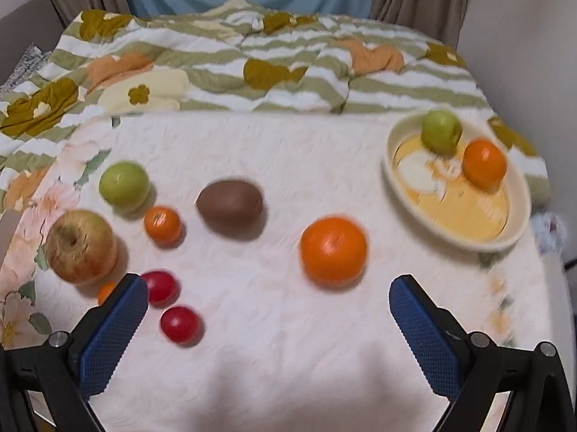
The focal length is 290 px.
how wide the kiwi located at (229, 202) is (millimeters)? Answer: Approx. 61mm
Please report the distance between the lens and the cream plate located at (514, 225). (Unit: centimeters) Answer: Approx. 22.7cm
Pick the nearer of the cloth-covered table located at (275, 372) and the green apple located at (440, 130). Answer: The cloth-covered table
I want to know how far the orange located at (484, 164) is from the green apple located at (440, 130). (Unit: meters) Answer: Approx. 0.066m
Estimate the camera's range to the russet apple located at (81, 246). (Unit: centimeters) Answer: Approx. 20.7cm
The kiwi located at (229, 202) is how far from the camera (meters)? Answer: Approx. 0.248m
